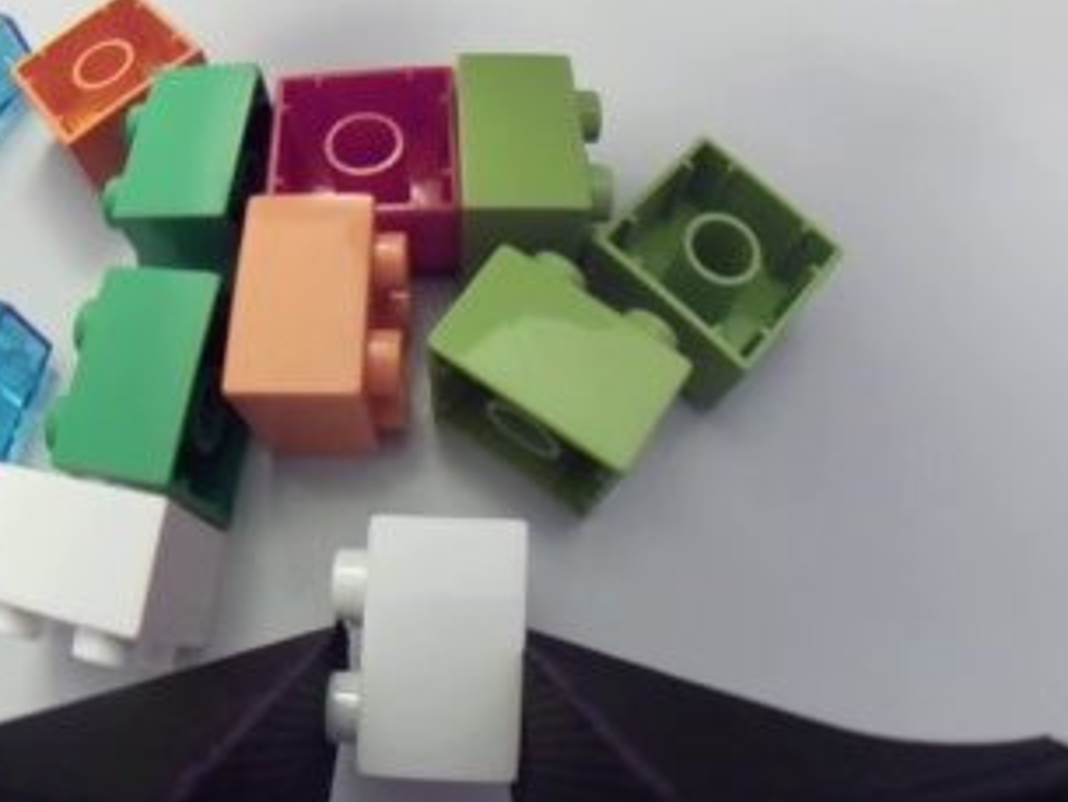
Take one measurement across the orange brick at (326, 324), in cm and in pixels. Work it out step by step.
Physical span: about 2.7 cm
Edge pixels: (228, 318), (407, 329)
Span in the image = sqrt((407 - 228)^2 + (329 - 318)^2) = 179 px
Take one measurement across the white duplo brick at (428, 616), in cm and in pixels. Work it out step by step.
Physical span: about 3.1 cm
Edge pixels: (423, 780), (432, 518)
Span in the image = sqrt((432 - 423)^2 + (780 - 518)^2) = 262 px
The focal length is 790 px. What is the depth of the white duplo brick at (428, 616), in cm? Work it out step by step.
Distance = focal length * physical span / span in the image = 790 * 3.1 / 262 = 9.3 cm
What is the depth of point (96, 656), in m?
0.10
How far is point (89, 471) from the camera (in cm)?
10.2
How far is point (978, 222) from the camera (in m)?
0.14
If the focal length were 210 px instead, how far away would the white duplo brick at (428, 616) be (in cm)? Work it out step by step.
Distance = focal length * physical span / span in the image = 210 * 3.1 / 262 = 2.5 cm
